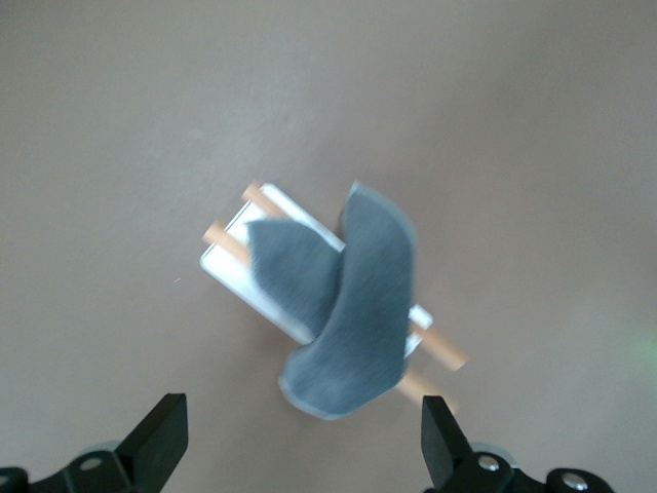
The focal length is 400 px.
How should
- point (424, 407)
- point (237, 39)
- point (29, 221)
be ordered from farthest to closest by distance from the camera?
point (237, 39) → point (29, 221) → point (424, 407)

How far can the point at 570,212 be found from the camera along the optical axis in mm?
479

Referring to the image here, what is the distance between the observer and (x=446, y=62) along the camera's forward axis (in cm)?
44.4

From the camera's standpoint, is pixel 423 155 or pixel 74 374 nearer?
pixel 74 374

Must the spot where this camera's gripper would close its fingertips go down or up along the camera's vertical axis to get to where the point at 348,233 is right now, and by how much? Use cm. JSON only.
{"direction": "up", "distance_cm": 7.5}

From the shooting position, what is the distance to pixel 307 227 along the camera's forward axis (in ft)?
0.998

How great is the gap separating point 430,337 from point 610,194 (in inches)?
13.14

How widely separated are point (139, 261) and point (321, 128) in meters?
0.226

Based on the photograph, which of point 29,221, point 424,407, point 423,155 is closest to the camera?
point 424,407

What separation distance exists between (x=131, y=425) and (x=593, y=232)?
0.562 m

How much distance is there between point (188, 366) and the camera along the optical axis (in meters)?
0.394

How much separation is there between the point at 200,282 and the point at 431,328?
25.3cm

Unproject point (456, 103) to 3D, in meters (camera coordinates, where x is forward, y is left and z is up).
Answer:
(0.447, -0.141, 0.167)

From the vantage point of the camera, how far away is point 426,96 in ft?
1.444

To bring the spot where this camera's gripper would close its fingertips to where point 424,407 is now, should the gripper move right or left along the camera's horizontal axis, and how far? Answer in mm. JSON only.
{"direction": "right", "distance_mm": 43}

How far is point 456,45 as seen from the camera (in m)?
0.447

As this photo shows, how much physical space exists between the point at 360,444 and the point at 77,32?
498 mm

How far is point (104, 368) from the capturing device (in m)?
0.379

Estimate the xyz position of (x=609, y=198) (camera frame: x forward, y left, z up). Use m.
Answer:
(0.490, -0.345, 0.065)

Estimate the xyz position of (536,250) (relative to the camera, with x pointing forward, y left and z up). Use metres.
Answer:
(0.471, -0.243, 0.001)

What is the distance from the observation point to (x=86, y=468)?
0.100 metres

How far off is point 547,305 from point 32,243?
55.2cm

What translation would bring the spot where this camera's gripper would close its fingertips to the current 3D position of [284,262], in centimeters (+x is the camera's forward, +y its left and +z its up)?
(13.6, 2.5, 5.4)

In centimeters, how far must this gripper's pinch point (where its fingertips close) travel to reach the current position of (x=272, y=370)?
25.8

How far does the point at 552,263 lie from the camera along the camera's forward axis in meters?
0.475

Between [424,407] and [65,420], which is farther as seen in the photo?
[65,420]

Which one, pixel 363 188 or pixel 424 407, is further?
pixel 363 188
